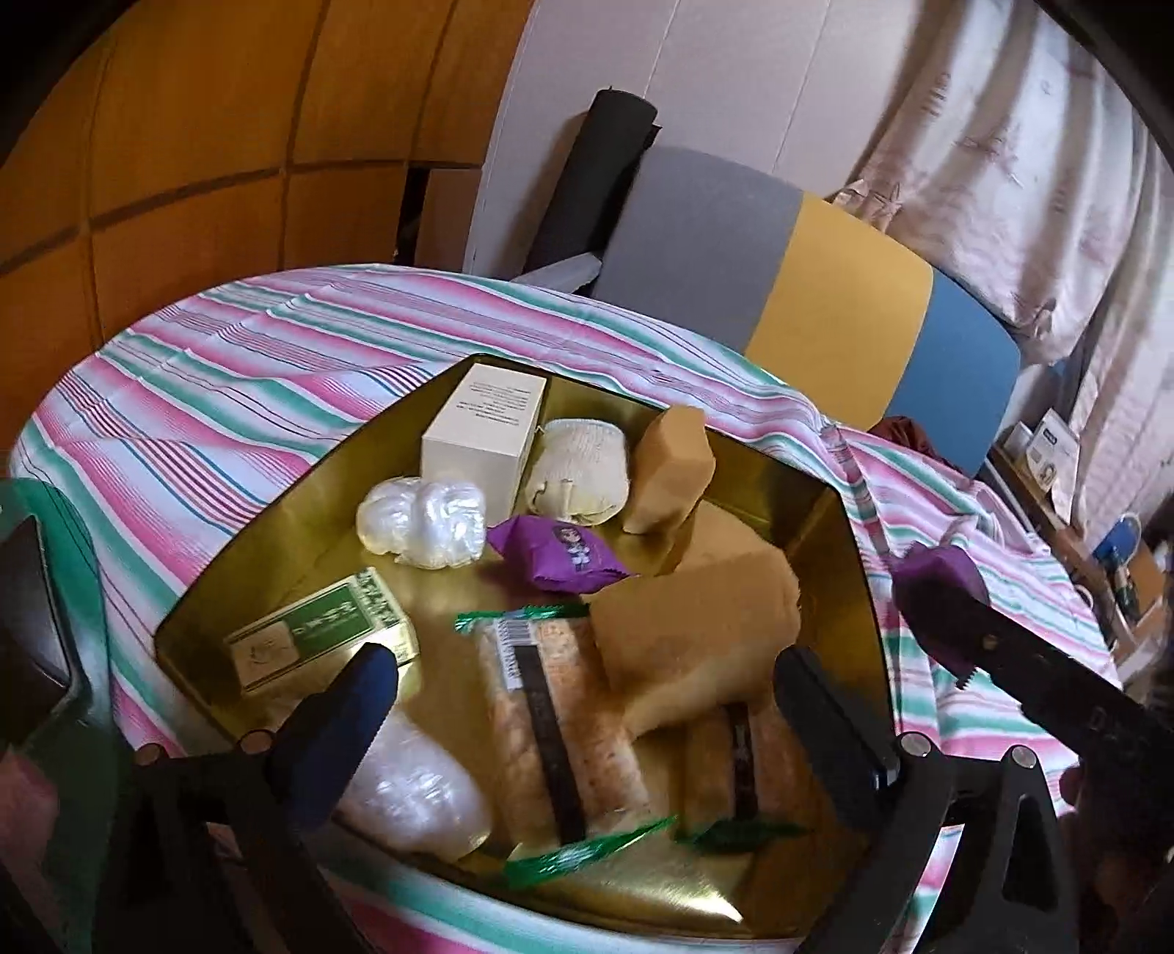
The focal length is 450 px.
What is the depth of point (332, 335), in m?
0.37
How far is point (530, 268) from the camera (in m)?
1.05
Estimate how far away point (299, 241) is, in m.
0.60
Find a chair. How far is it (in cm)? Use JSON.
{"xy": [808, 287], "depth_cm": 82.1}
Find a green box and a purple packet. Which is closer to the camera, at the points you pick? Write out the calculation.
Green box: pixel (316, 639), depth ≈ 13.7 cm
Purple packet: pixel (558, 551), depth ≈ 19.7 cm
Comparison: 13.7 < 19.7
Answer: green box
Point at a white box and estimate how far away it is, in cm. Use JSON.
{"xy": [485, 434], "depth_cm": 22.4}
